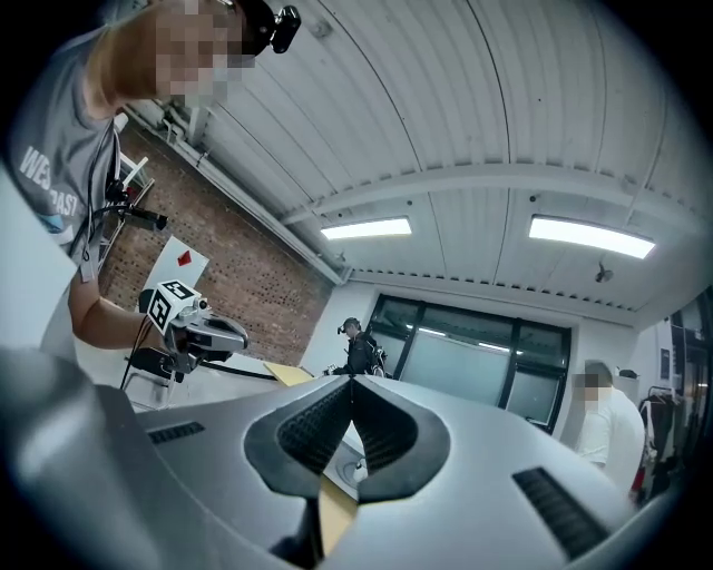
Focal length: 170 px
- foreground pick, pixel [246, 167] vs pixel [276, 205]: Pixel [246, 167]
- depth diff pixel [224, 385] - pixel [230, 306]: -0.49m
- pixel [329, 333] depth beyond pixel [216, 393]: 1.95m
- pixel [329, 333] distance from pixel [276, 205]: 2.73m
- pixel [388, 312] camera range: 3.51m
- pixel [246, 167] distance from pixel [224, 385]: 3.23m
